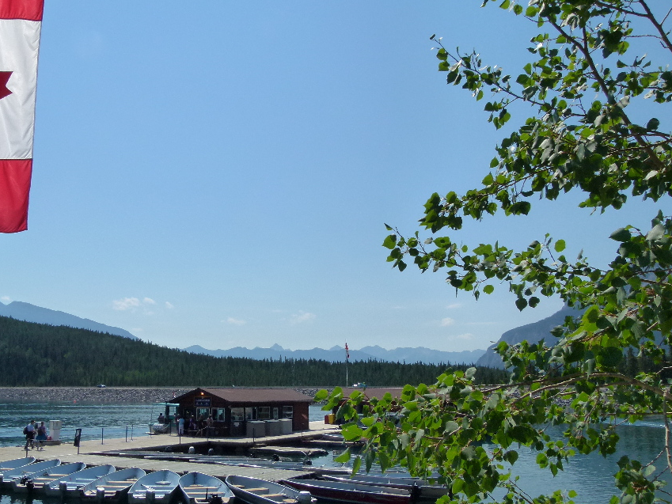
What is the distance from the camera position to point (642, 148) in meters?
4.15

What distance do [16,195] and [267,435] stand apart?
41164 mm

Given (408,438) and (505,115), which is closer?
(408,438)

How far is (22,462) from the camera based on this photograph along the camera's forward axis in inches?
1219

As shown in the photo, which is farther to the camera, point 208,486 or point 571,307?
point 208,486

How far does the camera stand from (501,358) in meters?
5.25

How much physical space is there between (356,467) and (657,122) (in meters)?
2.92

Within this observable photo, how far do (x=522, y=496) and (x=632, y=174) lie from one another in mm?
3767

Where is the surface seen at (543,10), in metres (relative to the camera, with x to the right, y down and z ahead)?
(1.47, -1.72, 4.57)

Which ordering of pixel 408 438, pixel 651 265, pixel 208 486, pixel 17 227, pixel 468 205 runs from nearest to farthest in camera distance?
pixel 651 265 < pixel 408 438 < pixel 468 205 < pixel 17 227 < pixel 208 486

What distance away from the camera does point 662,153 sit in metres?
4.43

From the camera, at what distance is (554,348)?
374 cm

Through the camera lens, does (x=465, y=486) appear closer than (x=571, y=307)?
Yes

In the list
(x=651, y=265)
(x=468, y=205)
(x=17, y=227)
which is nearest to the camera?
(x=651, y=265)

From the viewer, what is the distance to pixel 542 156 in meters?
4.12

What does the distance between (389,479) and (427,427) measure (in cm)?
2751

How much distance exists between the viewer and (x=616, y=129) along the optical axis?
431 centimetres

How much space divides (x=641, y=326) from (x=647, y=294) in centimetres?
43

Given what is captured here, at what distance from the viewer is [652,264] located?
3221mm

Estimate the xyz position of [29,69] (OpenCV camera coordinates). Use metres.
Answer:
(-3.64, -2.17, 7.29)

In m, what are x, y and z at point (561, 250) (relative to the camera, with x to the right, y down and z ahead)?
(1.97, -0.01, 5.56)

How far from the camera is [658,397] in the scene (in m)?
5.62

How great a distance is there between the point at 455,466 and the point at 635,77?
3451mm
